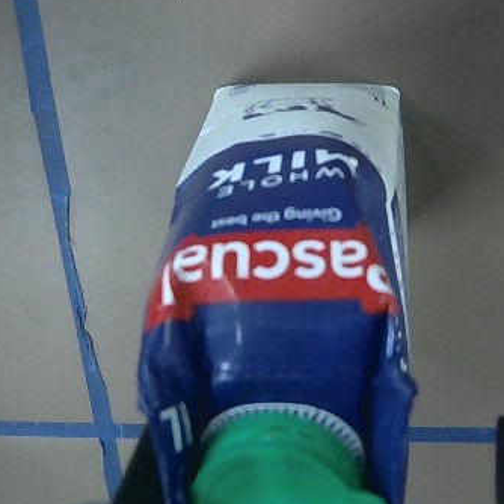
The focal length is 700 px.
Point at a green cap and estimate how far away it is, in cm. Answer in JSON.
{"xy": [276, 494], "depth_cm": 12.0}
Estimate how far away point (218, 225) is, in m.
0.14
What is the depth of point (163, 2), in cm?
27.4
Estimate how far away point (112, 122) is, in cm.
29.7
